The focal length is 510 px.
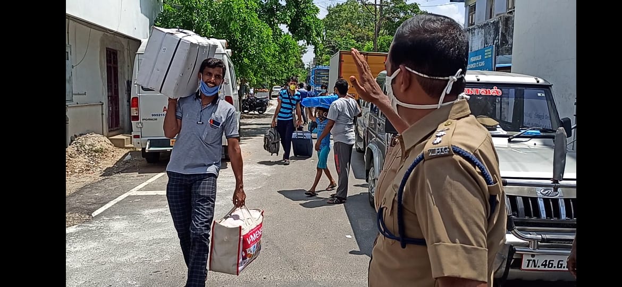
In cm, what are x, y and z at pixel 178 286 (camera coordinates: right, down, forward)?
(-115, 124, 439)

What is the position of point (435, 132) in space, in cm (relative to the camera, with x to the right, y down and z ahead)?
(39, -3, 159)

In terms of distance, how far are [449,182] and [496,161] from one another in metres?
0.24

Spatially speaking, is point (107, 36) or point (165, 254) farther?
point (107, 36)

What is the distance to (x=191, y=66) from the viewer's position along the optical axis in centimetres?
405

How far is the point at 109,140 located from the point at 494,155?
41.3 ft

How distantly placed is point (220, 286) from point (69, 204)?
409cm

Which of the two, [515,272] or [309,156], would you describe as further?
[309,156]

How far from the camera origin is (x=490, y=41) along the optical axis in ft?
66.1

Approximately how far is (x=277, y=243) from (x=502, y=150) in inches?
99.8

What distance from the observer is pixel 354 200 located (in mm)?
7711

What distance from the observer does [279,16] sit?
17938 mm

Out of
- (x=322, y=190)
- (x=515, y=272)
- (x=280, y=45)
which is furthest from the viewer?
(x=280, y=45)

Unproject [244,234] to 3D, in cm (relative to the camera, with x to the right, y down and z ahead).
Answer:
(-51, 70, 389)

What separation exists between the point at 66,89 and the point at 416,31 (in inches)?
456

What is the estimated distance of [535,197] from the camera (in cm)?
393

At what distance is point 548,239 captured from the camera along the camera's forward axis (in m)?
3.79

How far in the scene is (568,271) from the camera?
3.90 meters

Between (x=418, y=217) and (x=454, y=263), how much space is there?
0.17m

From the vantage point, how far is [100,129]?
13750 mm

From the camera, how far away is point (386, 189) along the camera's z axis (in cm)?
175

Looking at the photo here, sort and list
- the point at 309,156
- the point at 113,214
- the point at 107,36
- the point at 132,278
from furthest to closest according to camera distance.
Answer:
the point at 107,36
the point at 309,156
the point at 113,214
the point at 132,278

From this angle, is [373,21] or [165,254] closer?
[165,254]
